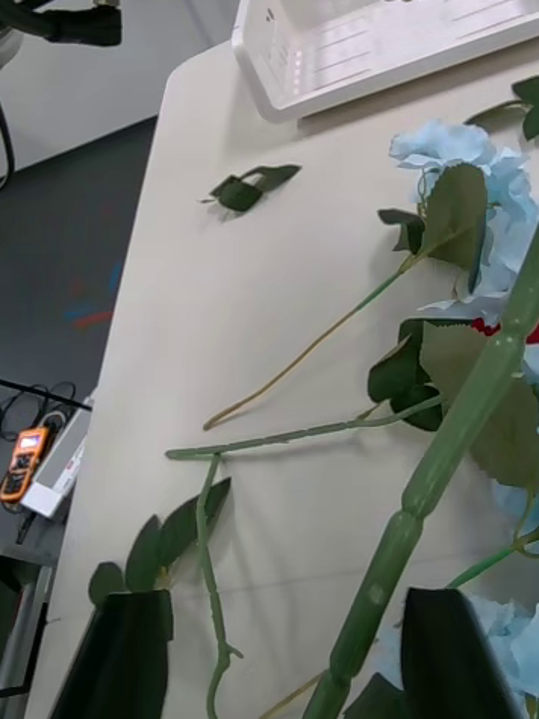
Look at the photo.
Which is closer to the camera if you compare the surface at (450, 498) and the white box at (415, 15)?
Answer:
The surface at (450, 498)
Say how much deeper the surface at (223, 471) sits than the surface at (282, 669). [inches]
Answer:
3.9 inches
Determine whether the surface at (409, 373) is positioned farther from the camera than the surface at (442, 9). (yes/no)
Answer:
No
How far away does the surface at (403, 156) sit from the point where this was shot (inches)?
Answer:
16.7 inches
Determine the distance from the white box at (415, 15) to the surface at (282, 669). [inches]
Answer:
29.4 inches
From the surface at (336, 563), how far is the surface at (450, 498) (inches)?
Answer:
3.2 inches
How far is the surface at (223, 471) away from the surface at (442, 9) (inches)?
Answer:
24.9 inches
